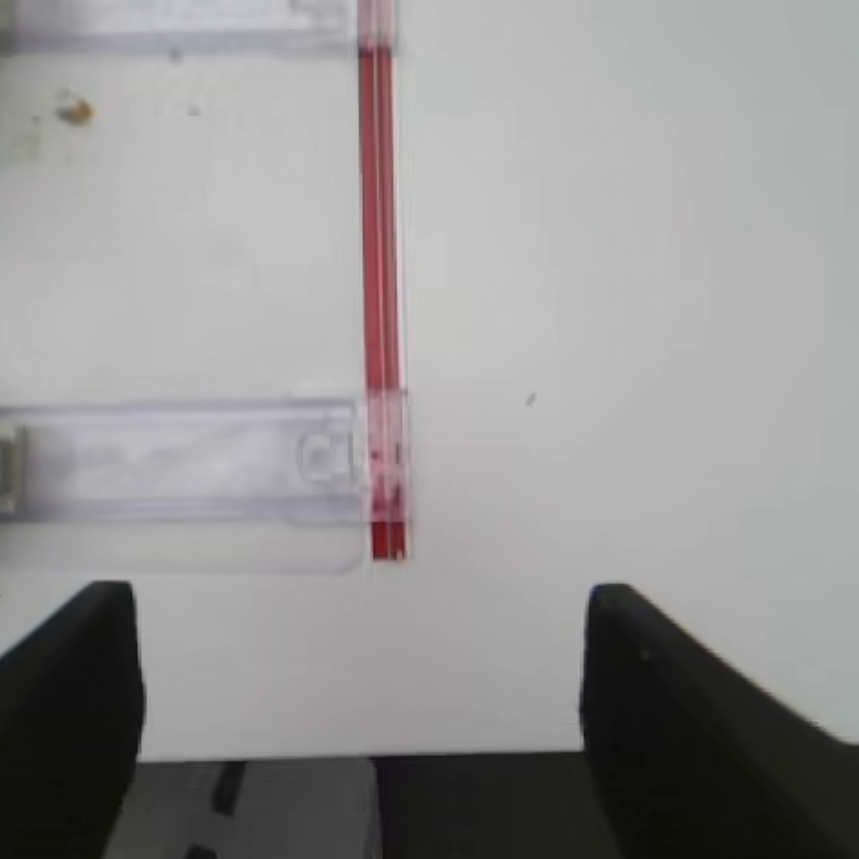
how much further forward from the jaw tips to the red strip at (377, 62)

18.5 centimetres ahead.

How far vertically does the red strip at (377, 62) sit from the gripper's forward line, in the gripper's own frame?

Looks like 7.3 centimetres up.

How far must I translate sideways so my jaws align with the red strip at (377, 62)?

Looks like 0.5 centimetres to the right.

